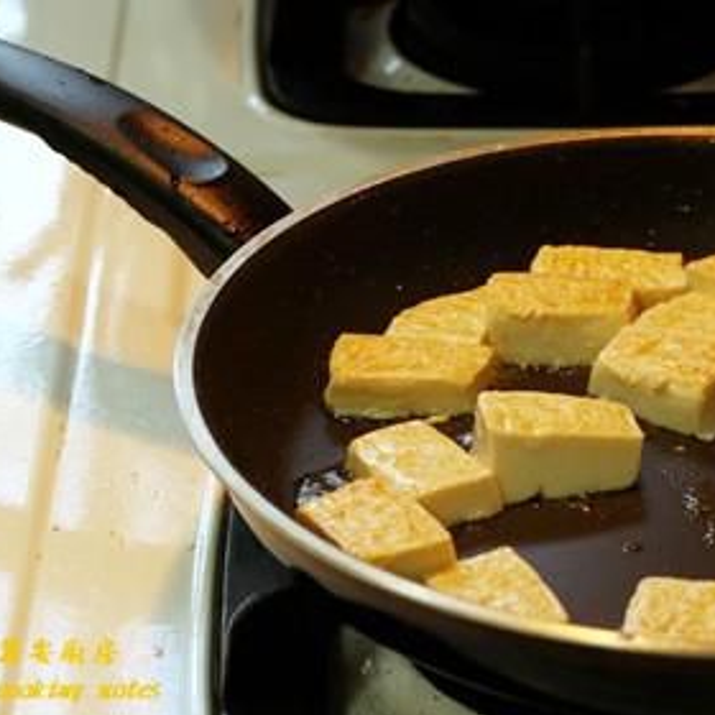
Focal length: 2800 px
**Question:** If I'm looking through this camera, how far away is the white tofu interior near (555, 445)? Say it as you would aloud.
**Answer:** sixty-six centimetres

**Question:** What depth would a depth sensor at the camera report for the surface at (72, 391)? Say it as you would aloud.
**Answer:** seventy-three centimetres

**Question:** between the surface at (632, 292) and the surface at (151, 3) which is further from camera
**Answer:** the surface at (151, 3)

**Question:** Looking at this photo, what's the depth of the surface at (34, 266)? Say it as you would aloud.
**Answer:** seventy-eight centimetres

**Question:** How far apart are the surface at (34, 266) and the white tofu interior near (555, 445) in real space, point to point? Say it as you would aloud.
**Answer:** nineteen centimetres

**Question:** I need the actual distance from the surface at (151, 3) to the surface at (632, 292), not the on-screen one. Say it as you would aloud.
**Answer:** twenty-five centimetres

